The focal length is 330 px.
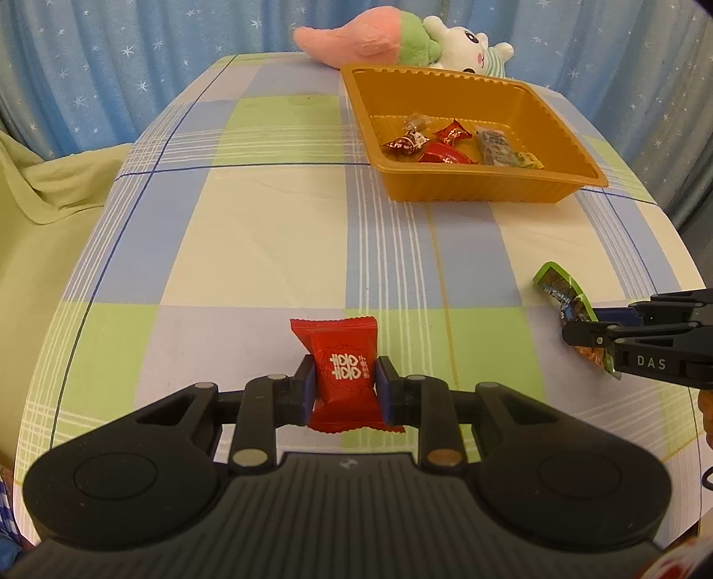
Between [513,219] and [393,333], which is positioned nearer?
[393,333]

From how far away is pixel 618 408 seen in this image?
7.75 inches

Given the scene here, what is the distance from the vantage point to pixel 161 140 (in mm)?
363

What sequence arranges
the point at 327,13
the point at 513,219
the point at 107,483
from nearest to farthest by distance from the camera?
the point at 107,483 → the point at 513,219 → the point at 327,13

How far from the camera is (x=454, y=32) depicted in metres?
0.413

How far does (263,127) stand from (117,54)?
2.037 feet

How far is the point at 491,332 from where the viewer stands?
23.7cm

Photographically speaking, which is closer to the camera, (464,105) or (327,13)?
(464,105)

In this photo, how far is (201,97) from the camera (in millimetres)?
436

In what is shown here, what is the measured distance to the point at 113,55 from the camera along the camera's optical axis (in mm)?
531

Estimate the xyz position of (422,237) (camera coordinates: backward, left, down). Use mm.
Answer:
(-288, -65, -40)

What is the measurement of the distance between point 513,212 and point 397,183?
5.37 inches

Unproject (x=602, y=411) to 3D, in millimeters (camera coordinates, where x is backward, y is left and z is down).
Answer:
(-197, -206, 105)

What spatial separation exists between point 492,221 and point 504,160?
0.283 feet

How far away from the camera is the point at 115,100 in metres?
0.663

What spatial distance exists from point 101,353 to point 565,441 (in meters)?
0.287

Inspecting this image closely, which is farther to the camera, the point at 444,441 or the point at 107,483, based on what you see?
the point at 444,441

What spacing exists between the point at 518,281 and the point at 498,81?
30.0 cm

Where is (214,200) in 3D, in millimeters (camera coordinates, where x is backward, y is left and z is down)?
(-302, 133, -81)

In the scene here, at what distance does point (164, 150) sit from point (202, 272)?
0.710 feet

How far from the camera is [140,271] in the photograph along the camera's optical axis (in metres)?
0.252

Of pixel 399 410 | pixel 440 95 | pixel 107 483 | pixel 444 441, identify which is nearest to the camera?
pixel 107 483

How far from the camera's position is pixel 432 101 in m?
0.384
